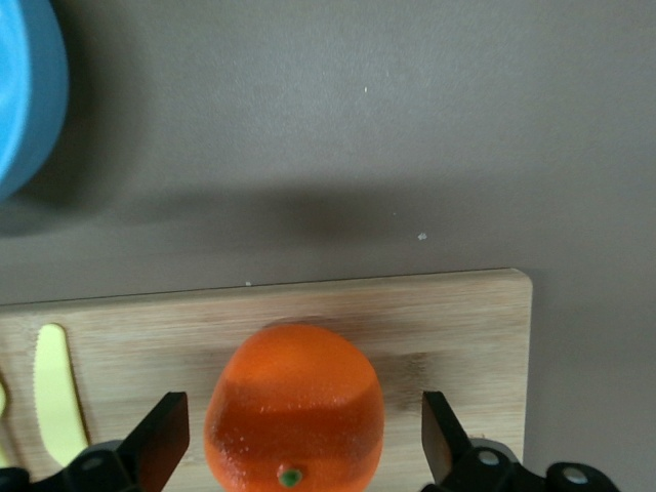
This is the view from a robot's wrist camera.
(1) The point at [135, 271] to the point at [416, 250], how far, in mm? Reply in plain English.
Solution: Straight-line distance, the point at [135, 271] to the point at [416, 250]: 138 millimetres.
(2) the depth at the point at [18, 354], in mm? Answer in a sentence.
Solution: Seen from the camera, the point at [18, 354] lies at a depth of 188 millimetres.
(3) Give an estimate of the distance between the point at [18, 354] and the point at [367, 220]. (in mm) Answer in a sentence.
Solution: In the real scene, the point at [18, 354] and the point at [367, 220] are separated by 178 millimetres, point to point.
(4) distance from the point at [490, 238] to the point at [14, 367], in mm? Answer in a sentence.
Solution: The point at [14, 367] lies at a distance from the point at [490, 238] of about 238 millimetres.
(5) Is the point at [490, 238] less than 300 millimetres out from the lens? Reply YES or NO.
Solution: YES
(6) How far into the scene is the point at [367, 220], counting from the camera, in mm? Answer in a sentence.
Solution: Judging by eye, the point at [367, 220] is 190 millimetres from the camera.
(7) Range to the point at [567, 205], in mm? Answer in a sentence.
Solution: Relative to the camera, the point at [567, 205] sits at a depth of 190 millimetres.
